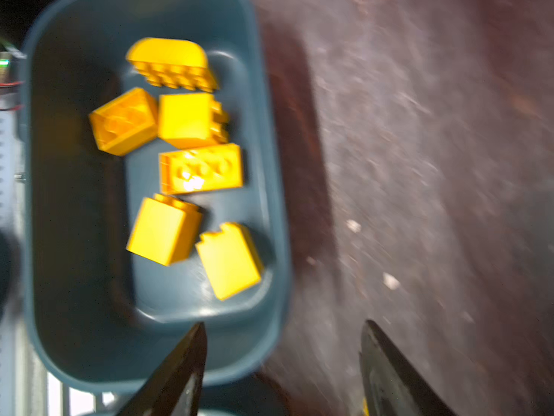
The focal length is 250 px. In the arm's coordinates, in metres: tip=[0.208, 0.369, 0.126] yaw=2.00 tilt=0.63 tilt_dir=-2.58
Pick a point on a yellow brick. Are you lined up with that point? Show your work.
Yellow brick: at (227, 251)
Going straight down, the gripper lands at: (284, 305)
Error right in the image ≈ -0.041 m
Error up in the image ≈ 0.025 m
Image right, in the arm's axes = (cos(yaw), sin(yaw)) = (cos(2.00), sin(2.00)) = (-0.416, 0.909)
Image up, in the arm's axes = (-sin(yaw), cos(yaw)) = (-0.909, -0.416)
Move = error right * image right + error up * image up = -0.041 * (-0.416, 0.909) + 0.025 * (-0.909, -0.416) = (-0.006, -0.048) m
New position = tip + move = (0.208, 0.369) + (-0.006, -0.048) = (0.202, 0.321) m
Length of the move = sqrt((-0.006)^2 + (-0.048)^2) = 0.048 m
Lined up (within 0.02 m)? 0.048 >= 0.02, so no
